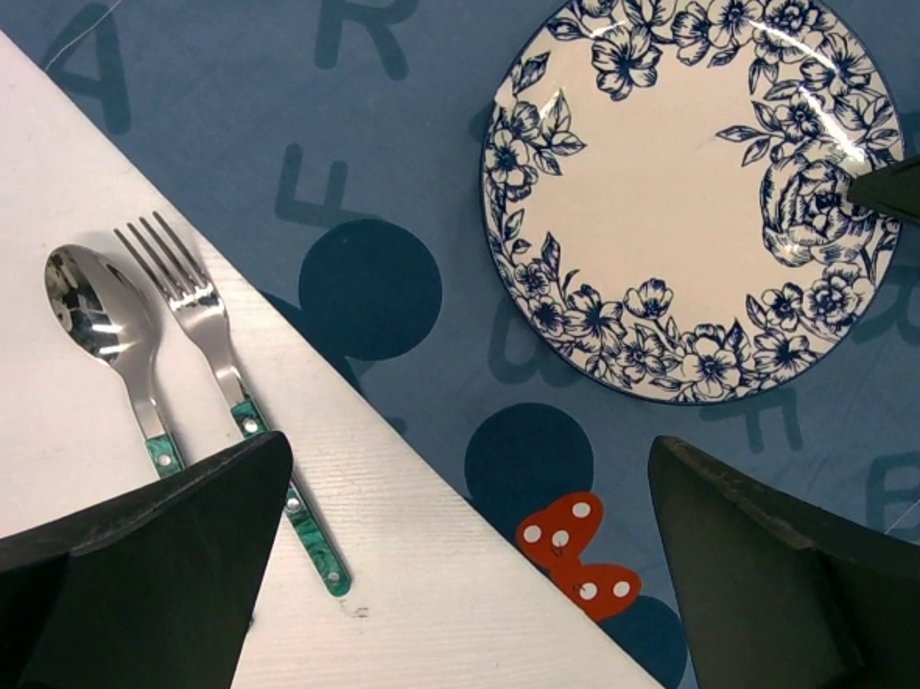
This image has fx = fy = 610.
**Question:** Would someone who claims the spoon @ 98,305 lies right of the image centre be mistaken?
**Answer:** yes

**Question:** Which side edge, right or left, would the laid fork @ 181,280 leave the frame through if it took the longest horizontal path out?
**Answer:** right

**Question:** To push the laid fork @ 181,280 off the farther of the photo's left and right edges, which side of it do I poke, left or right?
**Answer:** left

